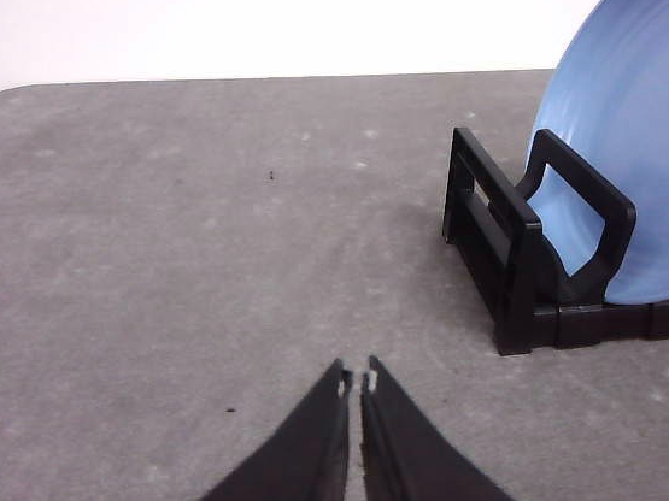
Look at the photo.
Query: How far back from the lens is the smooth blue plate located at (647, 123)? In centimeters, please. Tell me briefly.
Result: I'd say 30.9 centimetres.
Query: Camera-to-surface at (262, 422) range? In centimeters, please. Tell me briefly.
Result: It's about 25.2 centimetres away.
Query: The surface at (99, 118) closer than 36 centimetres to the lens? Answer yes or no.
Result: No.
